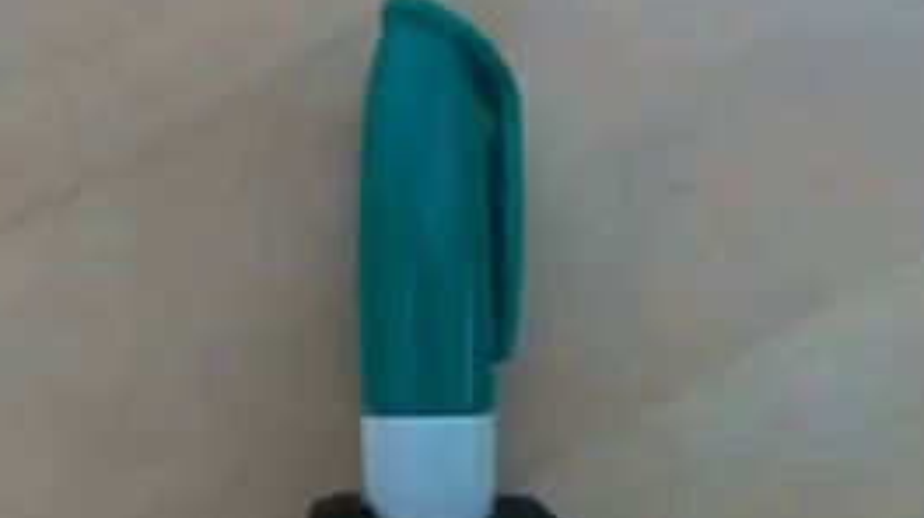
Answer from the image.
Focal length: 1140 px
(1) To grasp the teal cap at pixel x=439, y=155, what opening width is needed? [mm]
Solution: approx. 14mm
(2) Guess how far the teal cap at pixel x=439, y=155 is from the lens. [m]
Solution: approx. 0.096m
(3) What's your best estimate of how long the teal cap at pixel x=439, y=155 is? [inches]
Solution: approx. 1.4in
